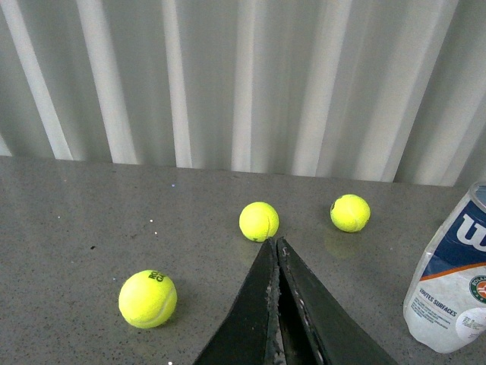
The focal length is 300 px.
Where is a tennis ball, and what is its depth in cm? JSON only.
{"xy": [147, 299], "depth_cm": 34.8}
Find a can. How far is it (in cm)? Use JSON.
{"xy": [444, 304], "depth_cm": 33.7}
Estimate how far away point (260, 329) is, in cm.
6.2
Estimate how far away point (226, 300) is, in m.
0.417
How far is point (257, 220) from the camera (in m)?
0.493
